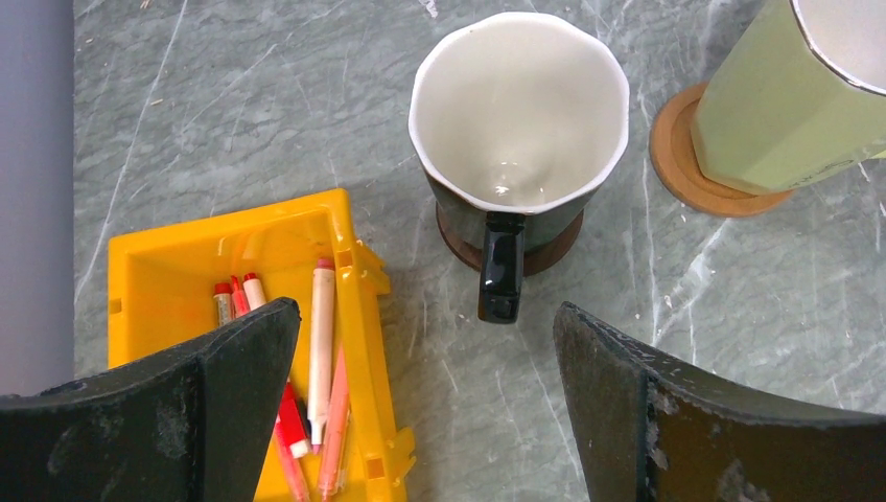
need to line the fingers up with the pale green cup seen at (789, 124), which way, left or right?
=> right
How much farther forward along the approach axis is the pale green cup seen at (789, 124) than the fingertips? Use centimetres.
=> 8.1
